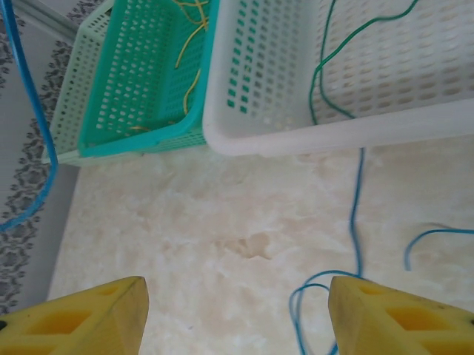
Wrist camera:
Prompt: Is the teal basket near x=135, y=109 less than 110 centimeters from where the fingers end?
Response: Yep

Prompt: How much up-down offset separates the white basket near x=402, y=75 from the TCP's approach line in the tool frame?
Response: Up 4.6 centimeters

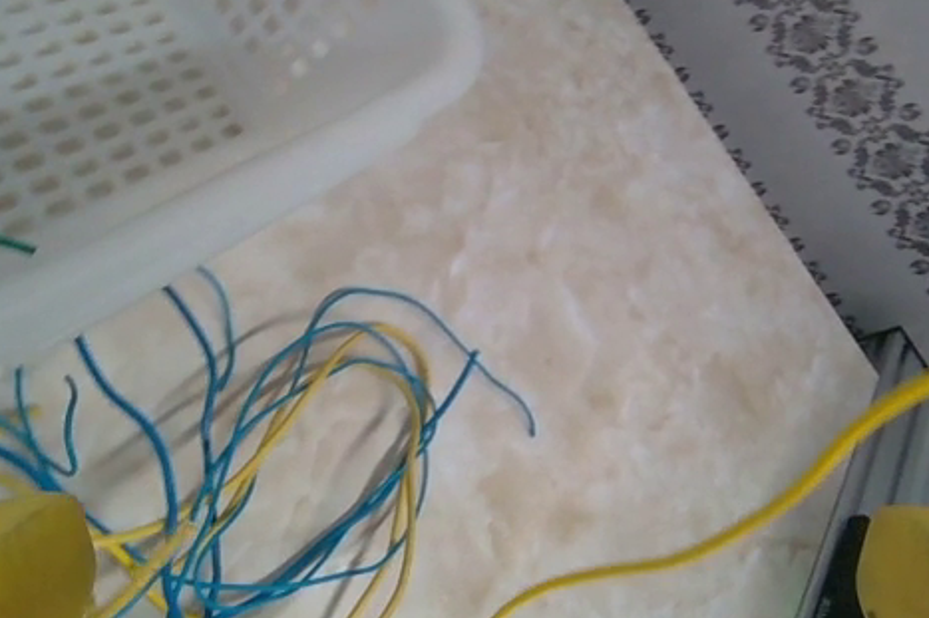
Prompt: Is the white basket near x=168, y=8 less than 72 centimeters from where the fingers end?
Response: Yep

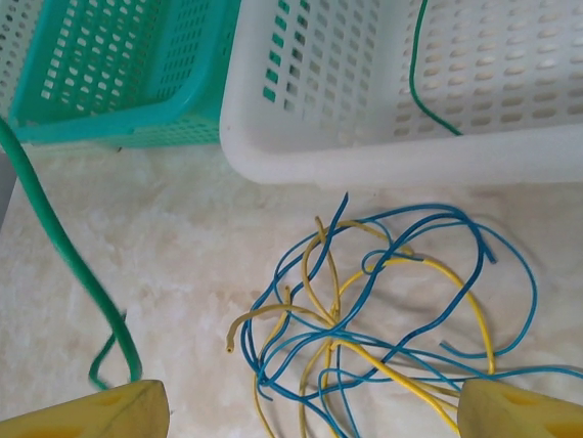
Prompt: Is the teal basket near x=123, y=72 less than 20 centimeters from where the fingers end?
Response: Nope

